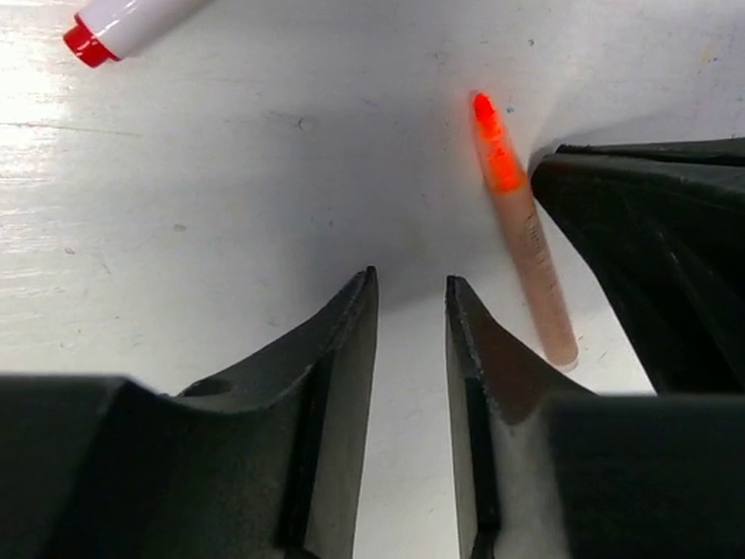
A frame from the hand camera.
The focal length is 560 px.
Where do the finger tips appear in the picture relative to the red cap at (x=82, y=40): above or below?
The finger tips appear below the red cap at (x=82, y=40) in the picture.
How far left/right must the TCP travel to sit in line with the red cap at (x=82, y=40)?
Best guess: 5.5 centimetres left.
